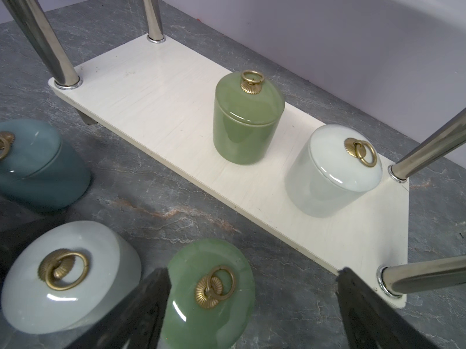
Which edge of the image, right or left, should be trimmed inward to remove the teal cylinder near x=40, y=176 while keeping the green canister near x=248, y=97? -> Left.
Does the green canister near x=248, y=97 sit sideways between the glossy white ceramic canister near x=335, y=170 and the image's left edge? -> Yes.
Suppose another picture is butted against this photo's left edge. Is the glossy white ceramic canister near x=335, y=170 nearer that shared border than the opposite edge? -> No.
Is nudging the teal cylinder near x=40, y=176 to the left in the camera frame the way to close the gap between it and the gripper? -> No.
